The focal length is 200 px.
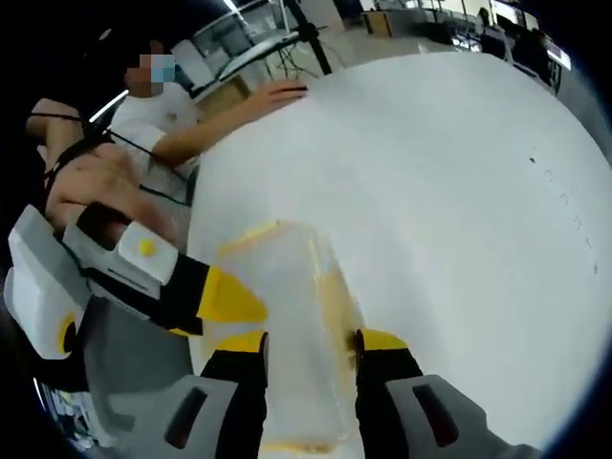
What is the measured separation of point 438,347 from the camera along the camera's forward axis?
0.135 meters

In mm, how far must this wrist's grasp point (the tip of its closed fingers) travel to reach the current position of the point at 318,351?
73

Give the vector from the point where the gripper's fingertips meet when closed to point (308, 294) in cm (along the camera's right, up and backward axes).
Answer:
(-1.2, -0.4, -7.7)

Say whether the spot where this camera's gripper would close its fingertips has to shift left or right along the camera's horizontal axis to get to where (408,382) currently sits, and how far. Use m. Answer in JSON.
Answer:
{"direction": "right", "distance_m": 0.023}

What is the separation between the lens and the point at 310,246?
22.7cm

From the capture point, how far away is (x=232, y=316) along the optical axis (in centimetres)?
9.5

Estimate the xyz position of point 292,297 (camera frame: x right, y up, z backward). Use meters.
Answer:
(-0.018, -0.065, -0.209)

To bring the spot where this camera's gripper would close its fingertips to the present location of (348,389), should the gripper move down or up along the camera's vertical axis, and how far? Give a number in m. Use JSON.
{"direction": "down", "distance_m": 0.088}

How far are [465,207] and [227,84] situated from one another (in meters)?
1.922

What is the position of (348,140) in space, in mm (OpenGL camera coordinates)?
(60, 147, -281)

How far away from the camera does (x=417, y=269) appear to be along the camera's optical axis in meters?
0.173

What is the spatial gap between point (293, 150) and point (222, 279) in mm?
278

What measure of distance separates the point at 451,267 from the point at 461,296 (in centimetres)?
3.1

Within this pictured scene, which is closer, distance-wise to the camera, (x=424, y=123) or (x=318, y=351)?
(x=318, y=351)

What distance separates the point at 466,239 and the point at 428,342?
0.109m

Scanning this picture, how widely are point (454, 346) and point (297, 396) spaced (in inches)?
6.28

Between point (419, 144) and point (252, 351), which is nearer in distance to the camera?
point (252, 351)

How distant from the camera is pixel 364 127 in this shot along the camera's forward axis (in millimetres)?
282

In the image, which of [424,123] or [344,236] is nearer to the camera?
[344,236]

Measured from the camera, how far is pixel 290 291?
8.41 inches

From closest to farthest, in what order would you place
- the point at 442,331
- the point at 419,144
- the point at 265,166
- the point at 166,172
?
the point at 442,331
the point at 419,144
the point at 265,166
the point at 166,172

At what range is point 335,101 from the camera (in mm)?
349

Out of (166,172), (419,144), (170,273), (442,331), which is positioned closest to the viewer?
(170,273)

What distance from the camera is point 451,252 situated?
16.5cm

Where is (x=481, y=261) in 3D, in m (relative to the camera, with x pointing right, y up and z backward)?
(0.171, -0.025, -0.147)

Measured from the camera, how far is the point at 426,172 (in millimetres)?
210

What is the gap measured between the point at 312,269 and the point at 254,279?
75 millimetres
